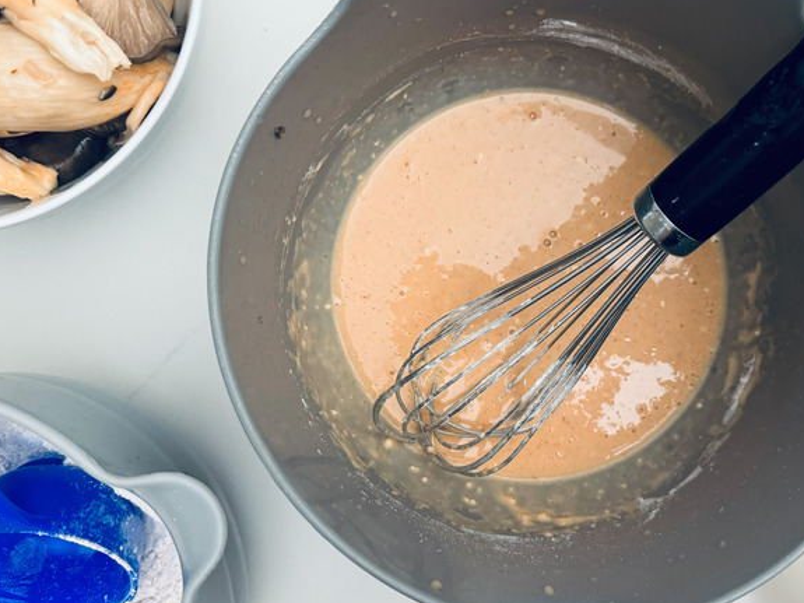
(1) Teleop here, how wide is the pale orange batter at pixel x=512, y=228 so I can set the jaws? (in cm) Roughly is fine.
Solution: 14
